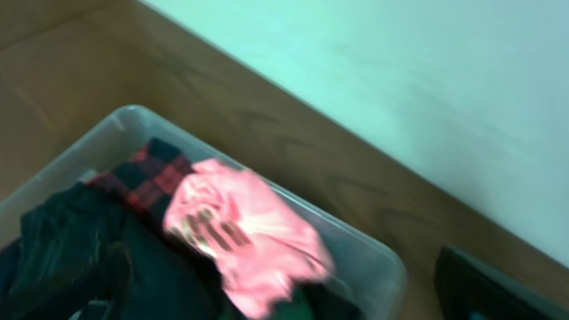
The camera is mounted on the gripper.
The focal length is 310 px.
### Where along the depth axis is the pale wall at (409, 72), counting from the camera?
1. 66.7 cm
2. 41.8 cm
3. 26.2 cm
2. 41.8 cm

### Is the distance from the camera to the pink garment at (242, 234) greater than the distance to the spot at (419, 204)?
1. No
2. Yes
1. No

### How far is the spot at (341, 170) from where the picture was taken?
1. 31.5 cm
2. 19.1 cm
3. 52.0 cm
3. 52.0 cm

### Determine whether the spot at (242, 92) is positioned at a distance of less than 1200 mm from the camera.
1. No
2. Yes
2. Yes

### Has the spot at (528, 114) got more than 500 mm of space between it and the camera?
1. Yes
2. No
2. No

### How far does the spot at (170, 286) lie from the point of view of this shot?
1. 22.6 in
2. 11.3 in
2. 11.3 in

